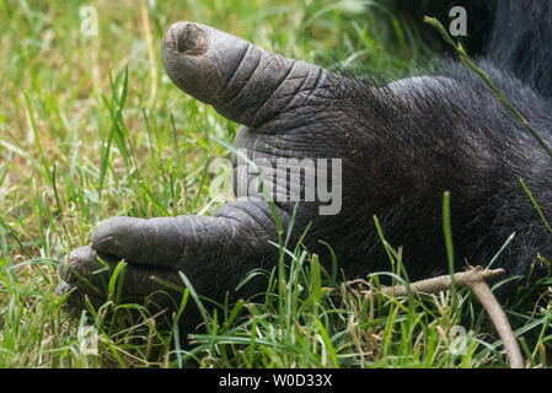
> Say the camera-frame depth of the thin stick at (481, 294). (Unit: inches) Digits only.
24.7
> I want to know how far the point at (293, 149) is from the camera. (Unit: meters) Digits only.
0.675
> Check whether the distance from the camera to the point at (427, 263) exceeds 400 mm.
yes
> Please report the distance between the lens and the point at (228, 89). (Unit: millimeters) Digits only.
667
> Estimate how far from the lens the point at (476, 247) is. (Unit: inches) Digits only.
27.0
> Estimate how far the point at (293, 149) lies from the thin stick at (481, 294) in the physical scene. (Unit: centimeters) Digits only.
13.7
